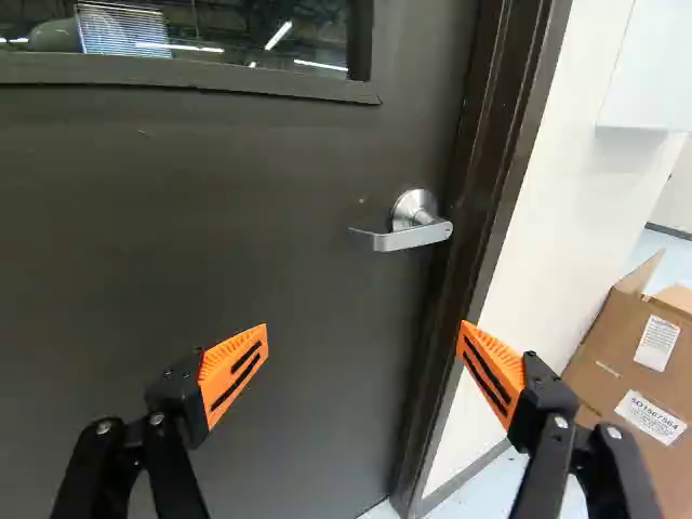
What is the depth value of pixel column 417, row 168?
Around 37.5 cm.
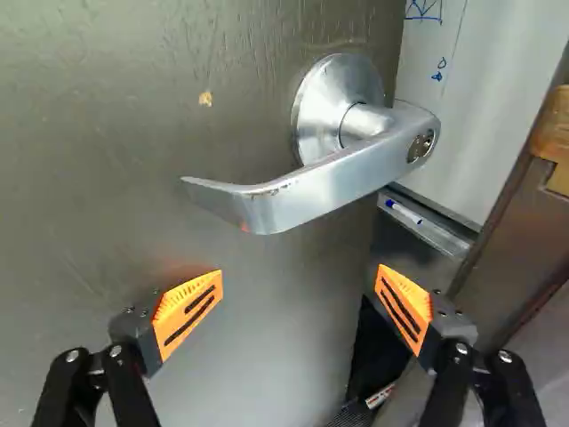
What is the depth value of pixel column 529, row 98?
Around 32.2 cm.
